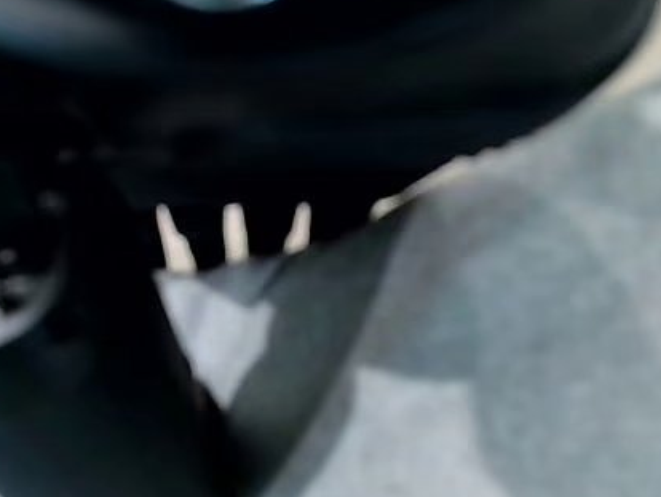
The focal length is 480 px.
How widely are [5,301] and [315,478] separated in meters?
0.086

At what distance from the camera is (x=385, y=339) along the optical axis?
125 millimetres

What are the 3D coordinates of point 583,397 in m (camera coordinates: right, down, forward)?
(0.053, 0.032, 0.108)

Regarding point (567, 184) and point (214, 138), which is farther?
point (567, 184)

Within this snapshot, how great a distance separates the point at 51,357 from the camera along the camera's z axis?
0.188 ft

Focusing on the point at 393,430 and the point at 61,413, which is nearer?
the point at 61,413

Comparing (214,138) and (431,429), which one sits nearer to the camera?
(214,138)

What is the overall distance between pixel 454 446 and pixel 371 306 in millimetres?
39

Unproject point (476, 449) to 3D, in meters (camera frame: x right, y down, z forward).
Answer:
(0.032, 0.045, 0.109)

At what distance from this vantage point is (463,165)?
0.140m

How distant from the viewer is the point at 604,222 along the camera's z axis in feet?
0.404

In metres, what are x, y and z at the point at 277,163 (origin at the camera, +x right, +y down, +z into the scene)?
(-0.008, -0.012, 0.068)

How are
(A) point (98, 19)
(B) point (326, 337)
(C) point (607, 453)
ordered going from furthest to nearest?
(B) point (326, 337) > (C) point (607, 453) > (A) point (98, 19)

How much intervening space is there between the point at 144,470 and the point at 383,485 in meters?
0.059

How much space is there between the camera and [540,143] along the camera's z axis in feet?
0.442

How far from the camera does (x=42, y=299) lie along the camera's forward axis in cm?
5.6

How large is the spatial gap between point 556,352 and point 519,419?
0.056 feet

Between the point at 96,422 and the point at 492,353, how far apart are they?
3.50 inches

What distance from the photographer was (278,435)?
12.1 cm

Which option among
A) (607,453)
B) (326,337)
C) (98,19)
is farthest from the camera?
(326,337)

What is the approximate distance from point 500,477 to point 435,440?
0.58 inches

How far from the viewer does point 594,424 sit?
10.5 cm

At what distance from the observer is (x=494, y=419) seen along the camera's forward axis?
111 mm
